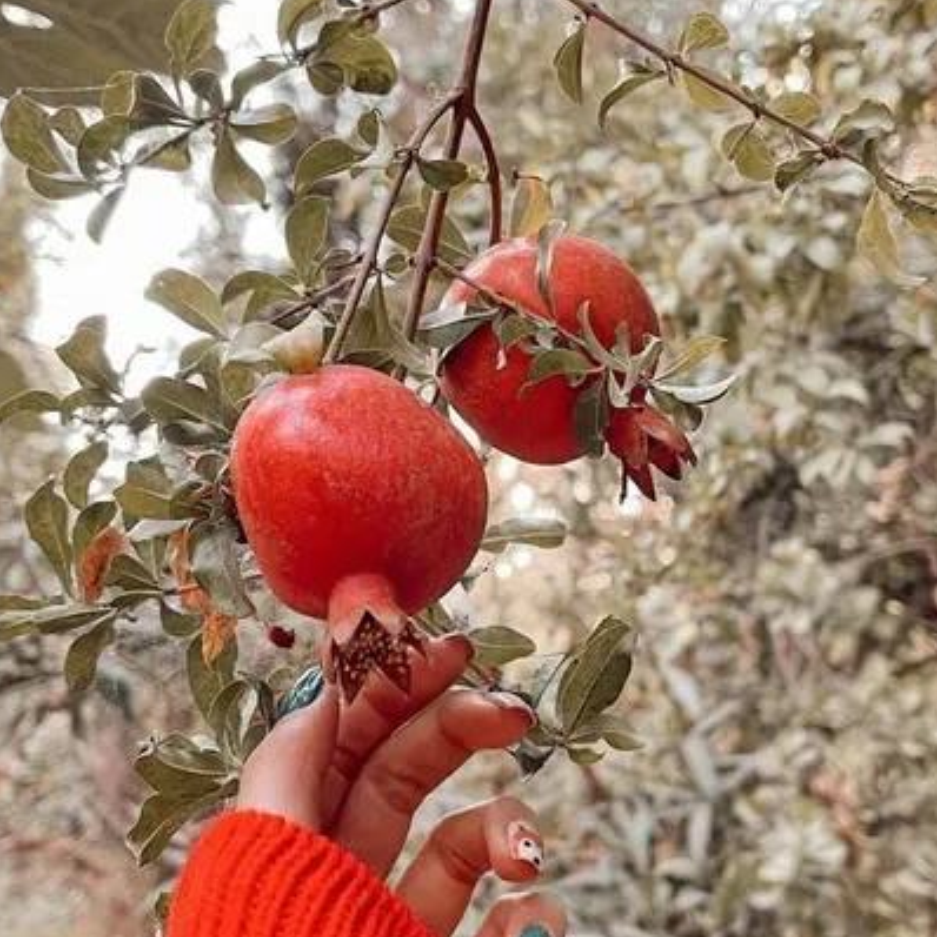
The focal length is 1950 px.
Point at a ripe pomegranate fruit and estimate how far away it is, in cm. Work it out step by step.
Position in the image: (356, 509)
Opposite edges: (319, 368), (403, 686)
Apparent span = √((403 − 319)² + (686 − 368)²) = 329 px
Actual span ≈ 9.6 cm
Distance from the camera = focal length × actual span / apparent span = 1950 × 9.6 / 329 = 56.9 cm
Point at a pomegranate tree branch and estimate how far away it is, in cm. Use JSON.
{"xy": [688, 67], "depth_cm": 65.6}
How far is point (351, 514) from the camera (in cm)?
56.3
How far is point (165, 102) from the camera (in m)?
0.66
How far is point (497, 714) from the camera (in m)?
0.71
